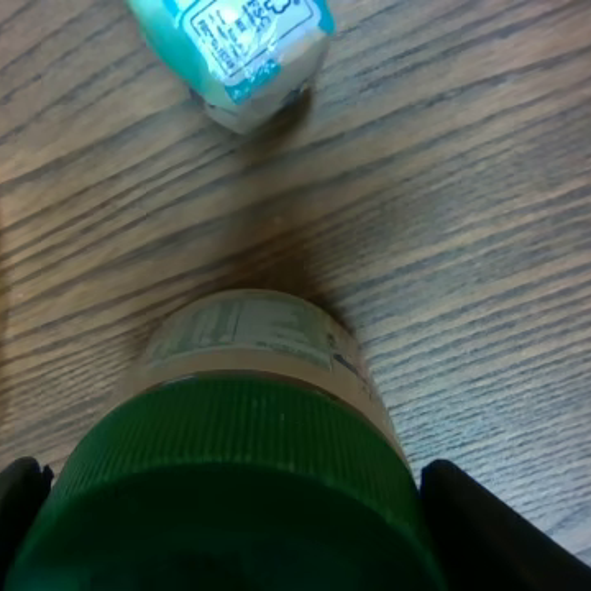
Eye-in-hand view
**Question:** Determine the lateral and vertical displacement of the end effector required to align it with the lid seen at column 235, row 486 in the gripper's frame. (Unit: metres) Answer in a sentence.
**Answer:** The move is 0.001 meters to the left and 0.025 meters up.

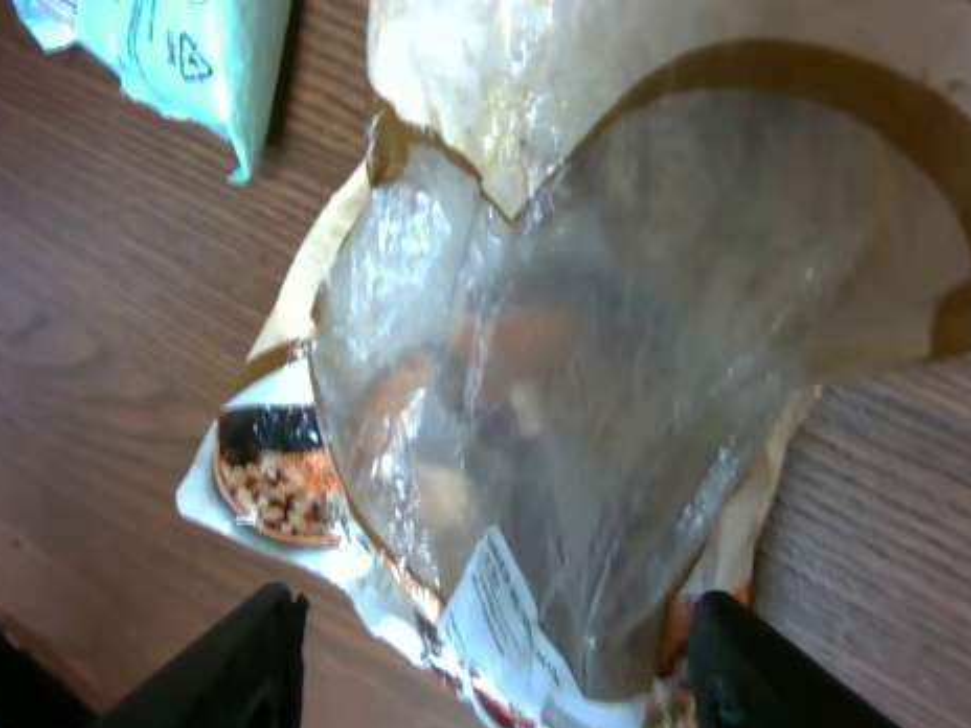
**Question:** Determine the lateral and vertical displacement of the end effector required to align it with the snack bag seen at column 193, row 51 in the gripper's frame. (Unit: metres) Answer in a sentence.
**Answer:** The move is 0.065 meters to the left and 0.074 meters up.

